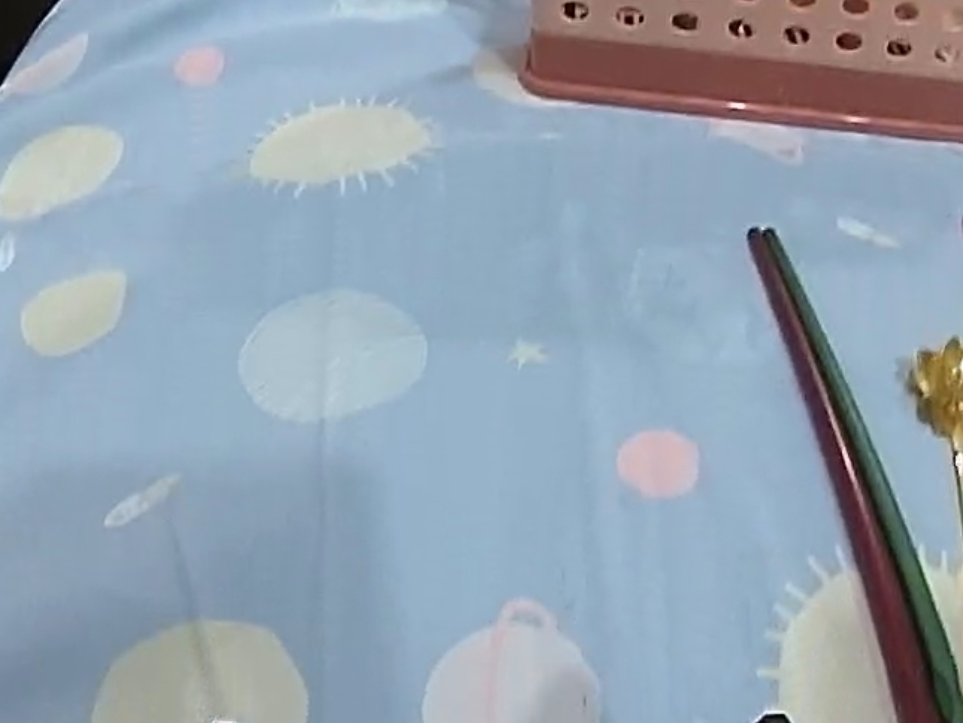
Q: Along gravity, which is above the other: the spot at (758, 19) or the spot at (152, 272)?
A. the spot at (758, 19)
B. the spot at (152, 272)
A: A. the spot at (758, 19)
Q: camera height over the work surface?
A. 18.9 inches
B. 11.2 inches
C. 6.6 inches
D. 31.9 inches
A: C. 6.6 inches
